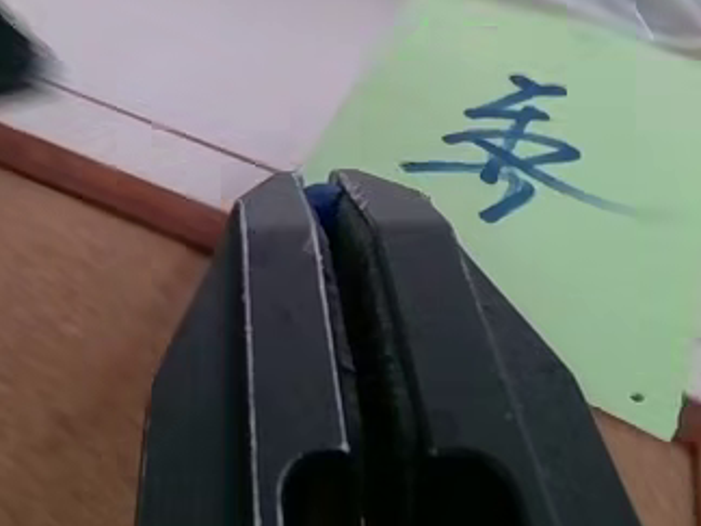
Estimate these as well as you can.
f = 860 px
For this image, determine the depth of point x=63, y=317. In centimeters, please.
21.6

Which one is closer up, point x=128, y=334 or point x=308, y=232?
point x=308, y=232

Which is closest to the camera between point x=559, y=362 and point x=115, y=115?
point x=559, y=362

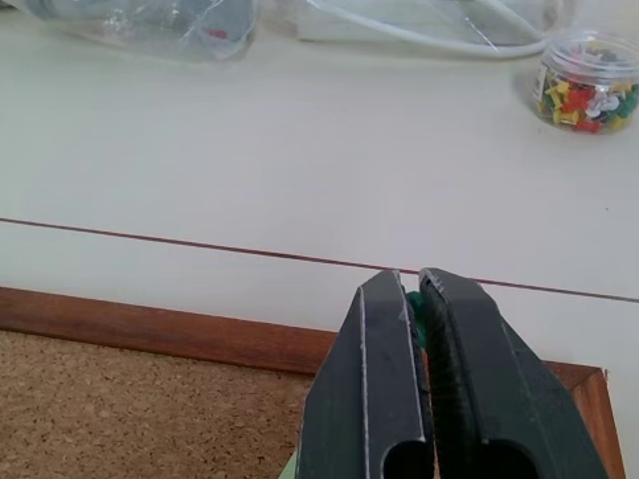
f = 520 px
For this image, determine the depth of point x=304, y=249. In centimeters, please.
22.7

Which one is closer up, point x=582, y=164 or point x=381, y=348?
point x=381, y=348

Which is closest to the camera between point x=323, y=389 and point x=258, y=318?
point x=323, y=389

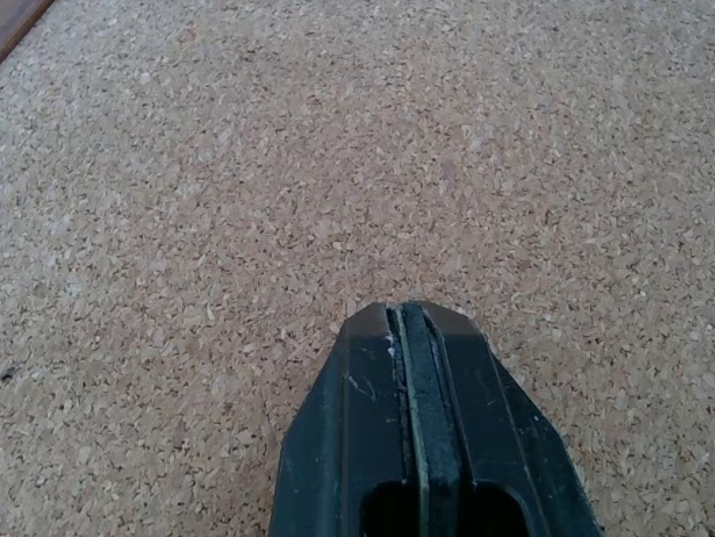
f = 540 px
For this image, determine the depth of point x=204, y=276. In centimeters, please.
11.5

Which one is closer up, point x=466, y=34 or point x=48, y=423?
point x=48, y=423

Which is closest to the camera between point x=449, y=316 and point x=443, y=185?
point x=449, y=316

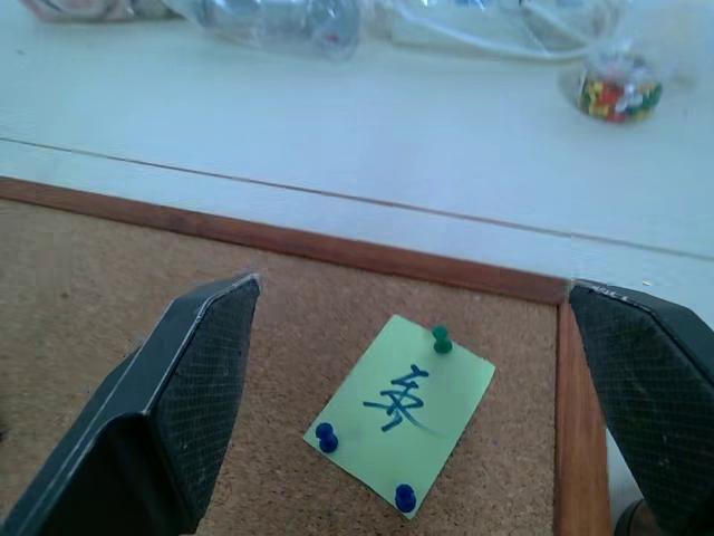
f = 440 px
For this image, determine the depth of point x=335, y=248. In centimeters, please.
23.9

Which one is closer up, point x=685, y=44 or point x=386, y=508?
point x=386, y=508

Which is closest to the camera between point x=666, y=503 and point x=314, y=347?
point x=666, y=503

